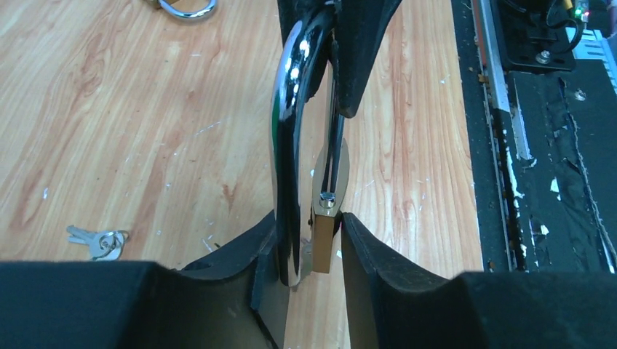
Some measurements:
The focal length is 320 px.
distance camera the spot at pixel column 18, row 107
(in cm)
28.6 centimeters

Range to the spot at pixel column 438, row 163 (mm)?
272 millimeters

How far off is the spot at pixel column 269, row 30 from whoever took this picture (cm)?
33.4 centimeters

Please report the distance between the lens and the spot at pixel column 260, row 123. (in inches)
11.2 inches

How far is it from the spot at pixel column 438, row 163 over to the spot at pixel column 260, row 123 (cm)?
16.1 centimeters

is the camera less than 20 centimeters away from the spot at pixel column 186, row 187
nope

